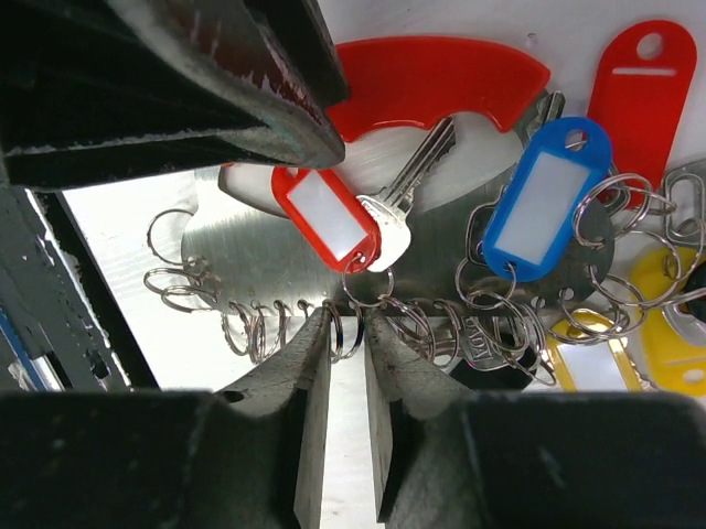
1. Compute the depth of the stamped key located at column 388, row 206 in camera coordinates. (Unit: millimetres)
About 141 mm
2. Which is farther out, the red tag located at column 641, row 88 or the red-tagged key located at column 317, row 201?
The red-tagged key
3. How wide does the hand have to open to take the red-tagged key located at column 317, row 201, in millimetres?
About 22 mm
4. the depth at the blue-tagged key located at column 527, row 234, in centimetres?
About 13 cm
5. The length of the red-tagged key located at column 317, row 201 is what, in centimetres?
About 4 cm
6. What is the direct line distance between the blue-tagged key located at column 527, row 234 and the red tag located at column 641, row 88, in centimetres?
About 5 cm
